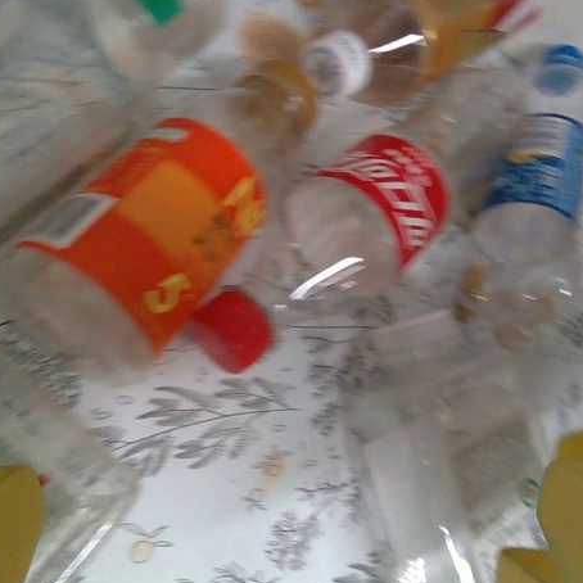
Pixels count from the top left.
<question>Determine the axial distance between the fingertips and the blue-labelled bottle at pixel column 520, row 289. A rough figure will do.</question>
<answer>189 mm.</answer>
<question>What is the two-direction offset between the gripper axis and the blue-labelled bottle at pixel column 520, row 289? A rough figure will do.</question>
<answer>134 mm right; 44 mm down.</answer>
